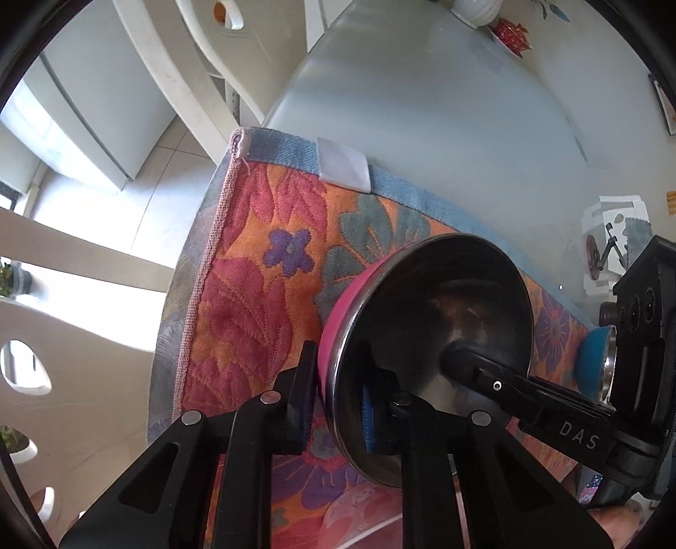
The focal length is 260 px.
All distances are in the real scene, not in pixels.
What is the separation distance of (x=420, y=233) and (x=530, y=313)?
9.2 centimetres

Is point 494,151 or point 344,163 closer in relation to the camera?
point 344,163

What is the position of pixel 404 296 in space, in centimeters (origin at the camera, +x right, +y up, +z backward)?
(3.6, -0.7, -13.0)

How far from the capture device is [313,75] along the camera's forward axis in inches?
6.60

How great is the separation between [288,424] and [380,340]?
0.236 feet

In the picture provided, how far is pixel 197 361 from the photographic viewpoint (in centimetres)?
12.0

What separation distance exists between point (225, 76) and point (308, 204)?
0.18 meters

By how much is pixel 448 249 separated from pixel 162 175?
1.03 m

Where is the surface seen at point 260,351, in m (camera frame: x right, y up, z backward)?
(-0.039, -0.037, -0.129)

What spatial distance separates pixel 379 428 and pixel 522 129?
1.410ft

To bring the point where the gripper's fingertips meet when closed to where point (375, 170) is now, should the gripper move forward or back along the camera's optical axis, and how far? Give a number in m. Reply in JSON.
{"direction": "forward", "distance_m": 0.035}

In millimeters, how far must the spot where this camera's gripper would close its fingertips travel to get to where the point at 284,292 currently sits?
39

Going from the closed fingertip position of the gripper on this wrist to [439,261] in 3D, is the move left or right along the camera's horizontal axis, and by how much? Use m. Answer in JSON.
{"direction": "right", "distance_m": 0.050}

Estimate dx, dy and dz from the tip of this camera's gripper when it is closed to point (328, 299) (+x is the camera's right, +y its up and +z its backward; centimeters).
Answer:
(-0.4, 2.5, -1.3)

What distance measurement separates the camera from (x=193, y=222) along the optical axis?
135mm

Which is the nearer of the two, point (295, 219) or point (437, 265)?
point (437, 265)

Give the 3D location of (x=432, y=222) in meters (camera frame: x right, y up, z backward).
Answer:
(0.071, 0.043, -0.177)

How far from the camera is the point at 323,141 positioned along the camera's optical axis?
6.03 inches

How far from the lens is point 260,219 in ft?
0.45

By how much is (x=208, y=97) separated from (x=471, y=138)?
25.2 cm

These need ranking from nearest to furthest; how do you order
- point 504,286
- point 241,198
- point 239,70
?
point 504,286, point 241,198, point 239,70

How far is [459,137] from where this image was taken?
20.7 cm

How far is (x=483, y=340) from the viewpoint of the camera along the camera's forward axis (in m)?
0.13

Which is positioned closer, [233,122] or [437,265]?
[437,265]

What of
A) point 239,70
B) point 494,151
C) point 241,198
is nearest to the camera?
point 241,198

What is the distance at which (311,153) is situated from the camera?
5.92 inches

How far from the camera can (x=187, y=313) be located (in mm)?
122
